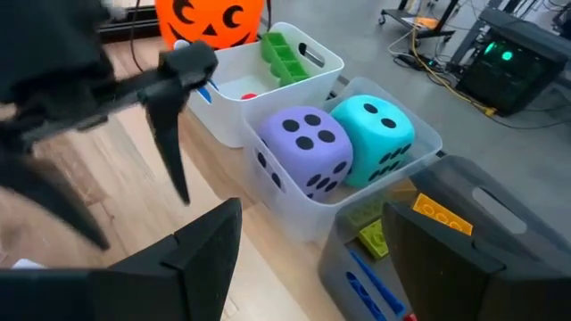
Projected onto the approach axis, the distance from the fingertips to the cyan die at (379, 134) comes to 19.4 cm.
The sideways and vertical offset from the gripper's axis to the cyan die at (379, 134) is 8.5 cm right and 2.3 cm down.
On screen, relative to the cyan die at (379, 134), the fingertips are lower.
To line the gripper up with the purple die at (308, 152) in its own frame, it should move 0.9 cm right and 3.0 cm down.
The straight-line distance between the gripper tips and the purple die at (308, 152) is 15.7 cm.
